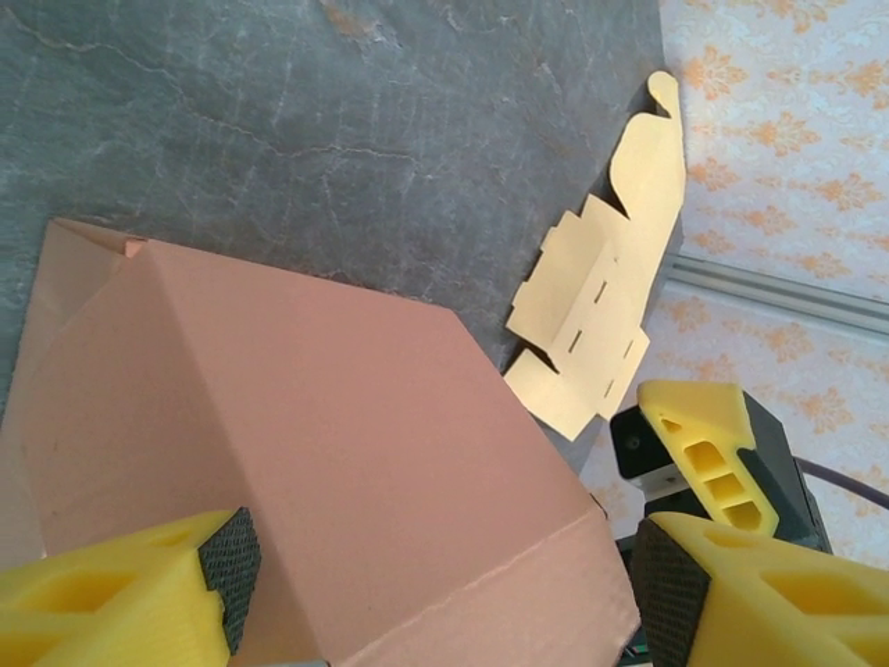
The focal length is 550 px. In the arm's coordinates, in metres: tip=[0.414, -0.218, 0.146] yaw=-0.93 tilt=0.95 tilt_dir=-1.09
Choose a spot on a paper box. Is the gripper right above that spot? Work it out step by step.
Paper box: at (189, 381)
Going straight down, the gripper lands at: (290, 443)
Offset right in the image ≈ -0.007 m
Offset up in the image ≈ 0.011 m
Image right, in the arm's axes = (cos(yaw), sin(yaw)) = (cos(-0.93), sin(-0.93)) = (0.598, -0.802)
Image up, in the arm's axes = (-sin(yaw), cos(yaw)) = (0.802, 0.598)
Move = offset right × image right + offset up × image up = -0.007 × (0.598, -0.802) + 0.011 × (0.802, 0.598) = (0.005, 0.012) m
Target = tip + move = (0.414, -0.218) + (0.005, 0.012) = (0.419, -0.206) m
Length of the move = √(0.005² + 0.012²) = 0.013 m
Lined up (within 0.02 m)? 0.013 < 0.02, so yes
